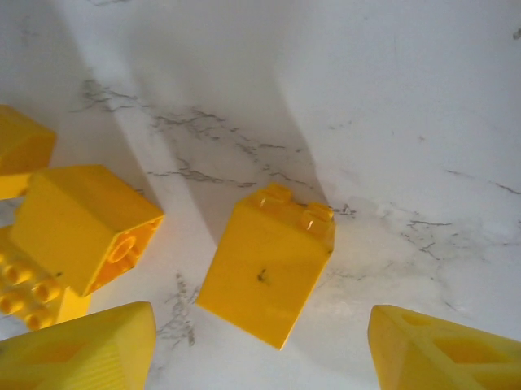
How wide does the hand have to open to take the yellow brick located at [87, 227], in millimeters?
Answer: 51 millimeters
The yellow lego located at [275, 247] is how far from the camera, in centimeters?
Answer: 9.4 centimeters
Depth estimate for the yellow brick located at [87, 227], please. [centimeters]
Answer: 11.0 centimeters
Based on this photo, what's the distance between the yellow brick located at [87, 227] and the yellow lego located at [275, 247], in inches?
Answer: 2.6 inches
